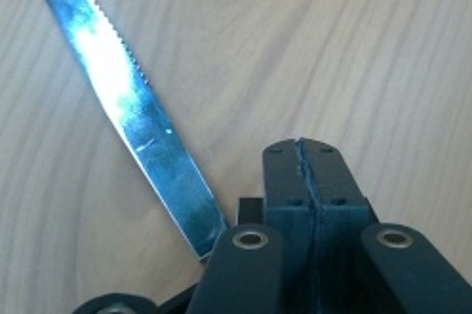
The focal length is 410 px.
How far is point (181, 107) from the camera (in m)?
0.132
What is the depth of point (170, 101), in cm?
13.1
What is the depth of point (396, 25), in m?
0.143
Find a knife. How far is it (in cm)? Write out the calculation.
Pixel: (132, 107)
Edge pixels: (107, 115), (151, 90)
Apparent size = sqrt((151 - 107)^2 + (115 - 90)^2) = 51 px
Actual size: about 1.6 cm
Depth = focal length * actual size / apparent size = 410 * 1.6 / 51 = 12.9 cm
